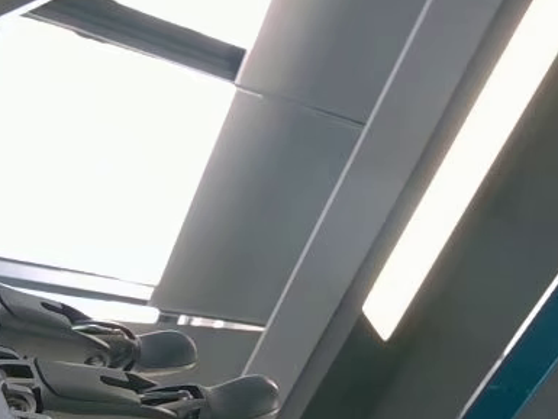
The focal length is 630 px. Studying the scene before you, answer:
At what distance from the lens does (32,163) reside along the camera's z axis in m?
1.920

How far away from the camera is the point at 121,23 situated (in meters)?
1.832

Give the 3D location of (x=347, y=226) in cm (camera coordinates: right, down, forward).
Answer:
(21.3, 5.7, 199.7)

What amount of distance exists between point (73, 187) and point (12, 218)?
0.728 feet

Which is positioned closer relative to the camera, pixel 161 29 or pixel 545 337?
pixel 545 337

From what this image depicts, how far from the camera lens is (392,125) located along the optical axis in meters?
1.901

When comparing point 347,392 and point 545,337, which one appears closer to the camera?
point 545,337

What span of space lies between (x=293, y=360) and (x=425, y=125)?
0.899 meters

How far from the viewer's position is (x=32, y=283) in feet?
6.668

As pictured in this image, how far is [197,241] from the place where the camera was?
6.438 feet

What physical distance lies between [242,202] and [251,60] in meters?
0.429

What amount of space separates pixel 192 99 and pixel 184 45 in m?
0.165

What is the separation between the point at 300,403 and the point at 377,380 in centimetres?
28.7

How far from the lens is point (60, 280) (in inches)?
81.37

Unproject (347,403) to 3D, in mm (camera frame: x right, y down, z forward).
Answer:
(247, 710, 2251)

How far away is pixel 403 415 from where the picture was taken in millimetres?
2102

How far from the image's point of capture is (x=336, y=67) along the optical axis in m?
1.851

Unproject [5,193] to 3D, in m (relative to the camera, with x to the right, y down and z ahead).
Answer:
(-0.868, -0.051, 1.934)

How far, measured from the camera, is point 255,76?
181.6 centimetres

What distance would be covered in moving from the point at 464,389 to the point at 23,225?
1.503 m
